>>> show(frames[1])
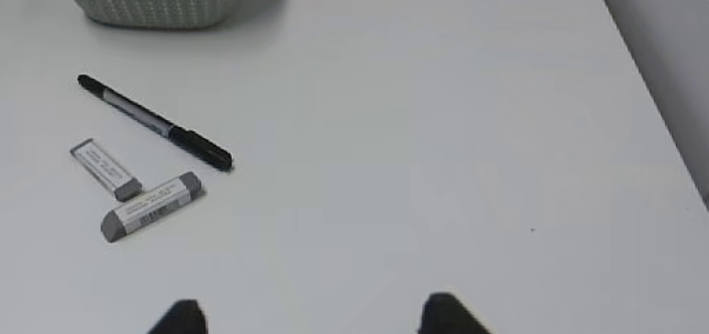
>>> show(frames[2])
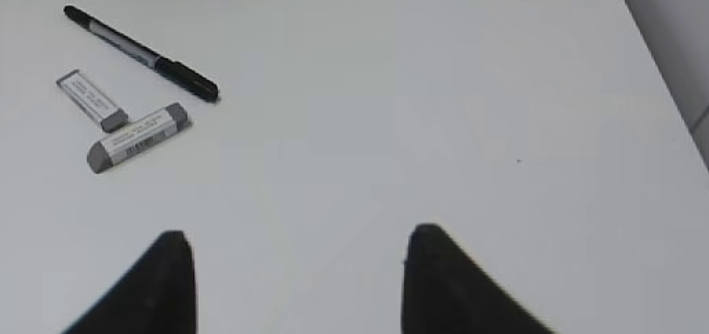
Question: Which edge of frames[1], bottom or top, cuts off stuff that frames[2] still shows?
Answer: bottom

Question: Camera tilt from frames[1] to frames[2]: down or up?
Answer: down

